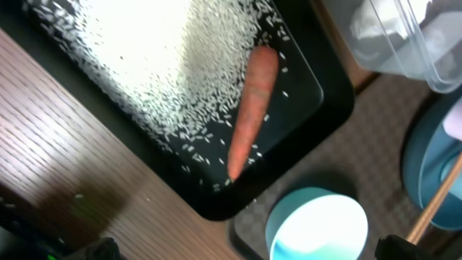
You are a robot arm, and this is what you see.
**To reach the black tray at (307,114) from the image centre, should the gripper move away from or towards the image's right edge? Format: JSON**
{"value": "towards"}

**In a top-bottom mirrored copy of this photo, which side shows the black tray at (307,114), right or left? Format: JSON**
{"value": "right"}

